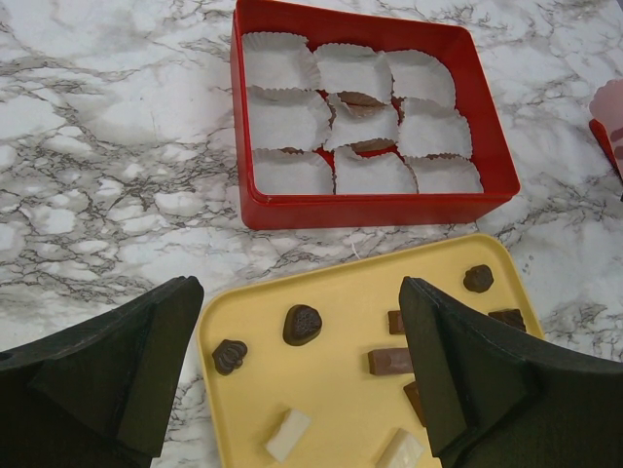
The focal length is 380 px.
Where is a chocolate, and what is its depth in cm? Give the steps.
Position in the image: (304, 322)
Opposite edges: (302, 304), (302, 344)
Span in the image = 344 − 304 = 40 px
Physical span ≈ 3.1 cm
Depth = focal length × physical span / span in the image = 380 × 3.1 / 40 = 29.4 cm
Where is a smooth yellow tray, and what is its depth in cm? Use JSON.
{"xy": [355, 409], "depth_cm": 30.5}
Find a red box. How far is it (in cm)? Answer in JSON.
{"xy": [449, 43], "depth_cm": 41.5}
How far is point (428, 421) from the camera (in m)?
0.116
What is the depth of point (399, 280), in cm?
35.2
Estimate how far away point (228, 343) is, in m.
0.281
